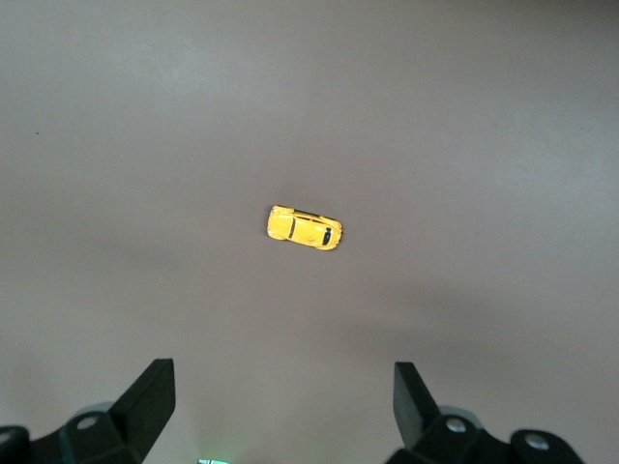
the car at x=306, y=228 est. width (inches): 1.7
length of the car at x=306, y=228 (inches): 4.3
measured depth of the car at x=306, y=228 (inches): 20.4
